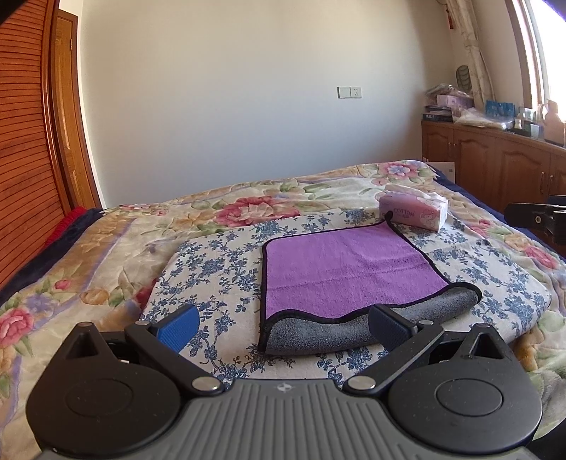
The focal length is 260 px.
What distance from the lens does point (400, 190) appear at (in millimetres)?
539

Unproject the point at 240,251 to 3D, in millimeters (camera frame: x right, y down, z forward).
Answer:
(-94, 13, 535)

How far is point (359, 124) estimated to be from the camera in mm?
1636

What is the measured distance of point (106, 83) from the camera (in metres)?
1.258

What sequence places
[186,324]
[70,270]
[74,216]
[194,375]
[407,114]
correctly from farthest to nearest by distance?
1. [407,114]
2. [74,216]
3. [70,270]
4. [186,324]
5. [194,375]

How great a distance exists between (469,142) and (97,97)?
2.477 metres

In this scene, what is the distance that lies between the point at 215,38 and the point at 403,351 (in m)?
1.880

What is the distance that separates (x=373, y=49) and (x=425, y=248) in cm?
169.3

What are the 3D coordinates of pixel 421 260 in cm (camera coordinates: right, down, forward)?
(23.1, 2.6, 40.8)

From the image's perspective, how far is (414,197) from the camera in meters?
0.528

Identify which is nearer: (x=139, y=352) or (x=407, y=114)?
(x=139, y=352)

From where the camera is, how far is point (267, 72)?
4.673 ft

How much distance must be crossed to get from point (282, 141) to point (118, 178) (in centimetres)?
121.7

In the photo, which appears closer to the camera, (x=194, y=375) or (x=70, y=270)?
(x=194, y=375)

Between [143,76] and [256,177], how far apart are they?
1098 mm

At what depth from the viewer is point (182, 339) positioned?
11.6 cm

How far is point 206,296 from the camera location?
1.317 ft

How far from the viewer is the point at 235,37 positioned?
1.283 meters

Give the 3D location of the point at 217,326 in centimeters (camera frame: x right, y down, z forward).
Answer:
(-9.2, 10.9, 33.5)

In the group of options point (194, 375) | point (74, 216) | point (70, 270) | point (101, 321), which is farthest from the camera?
point (74, 216)

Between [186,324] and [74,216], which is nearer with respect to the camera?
[186,324]

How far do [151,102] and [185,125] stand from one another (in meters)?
0.307

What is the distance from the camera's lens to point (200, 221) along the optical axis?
78.0 centimetres
